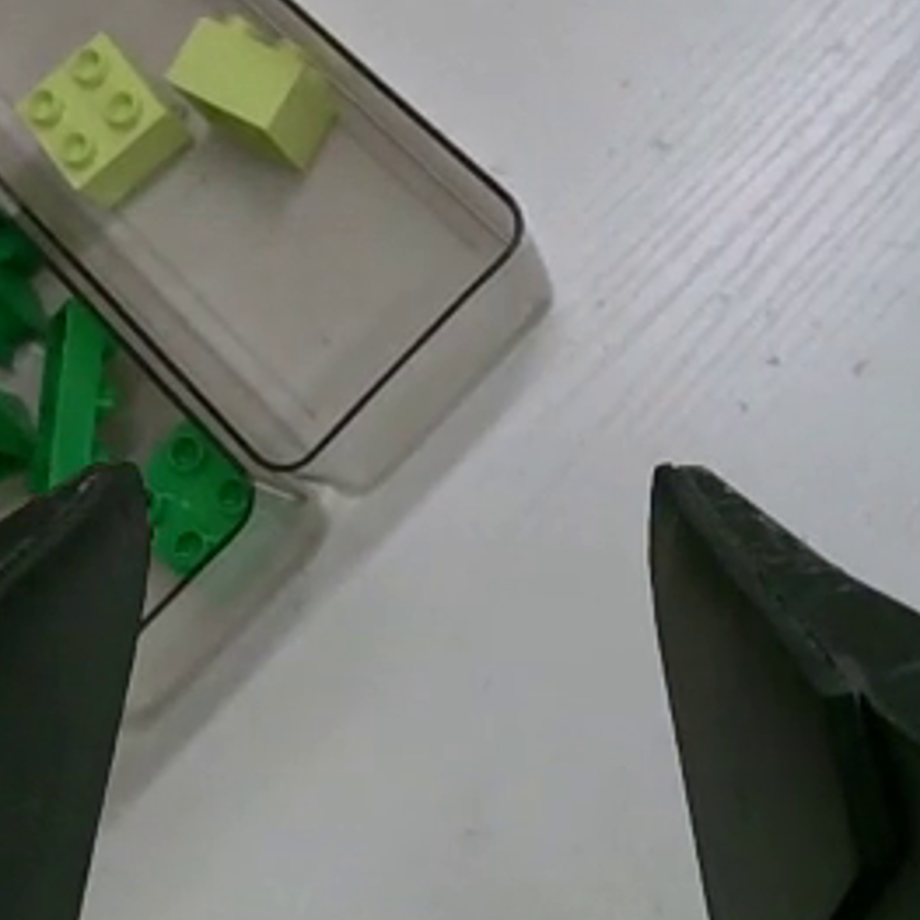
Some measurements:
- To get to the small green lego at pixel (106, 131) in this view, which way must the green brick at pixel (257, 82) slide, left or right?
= left
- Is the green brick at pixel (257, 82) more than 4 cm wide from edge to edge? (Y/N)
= N
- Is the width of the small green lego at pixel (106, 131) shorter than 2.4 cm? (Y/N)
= N
